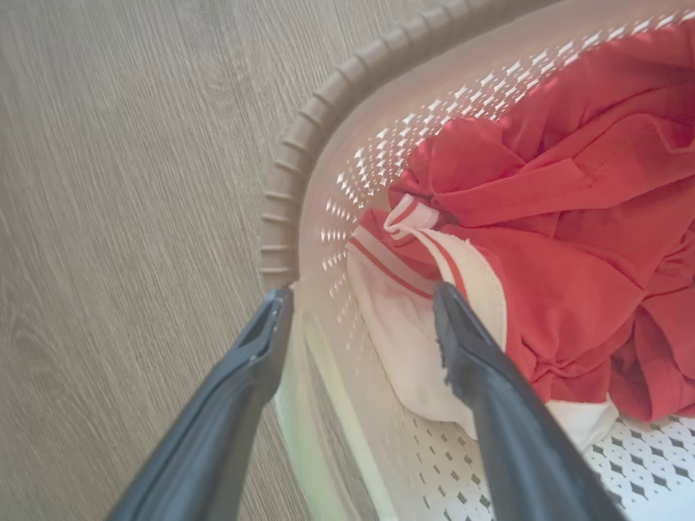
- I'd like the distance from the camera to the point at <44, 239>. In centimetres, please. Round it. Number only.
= 28
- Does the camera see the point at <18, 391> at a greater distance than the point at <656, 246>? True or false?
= true
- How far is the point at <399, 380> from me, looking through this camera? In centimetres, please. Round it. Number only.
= 21
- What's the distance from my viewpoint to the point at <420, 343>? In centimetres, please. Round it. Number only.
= 21
